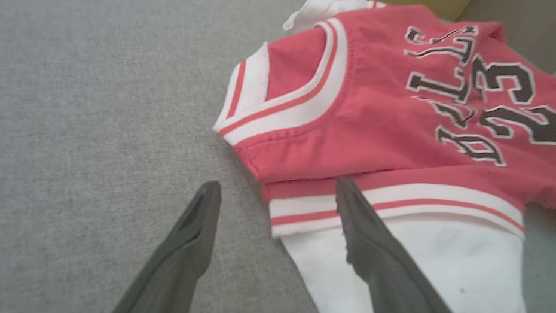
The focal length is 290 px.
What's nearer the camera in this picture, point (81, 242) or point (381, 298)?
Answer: Point (381, 298).
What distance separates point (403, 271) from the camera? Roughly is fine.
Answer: 7 cm.
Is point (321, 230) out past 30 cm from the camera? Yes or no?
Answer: No.
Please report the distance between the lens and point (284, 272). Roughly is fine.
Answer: 12 cm.
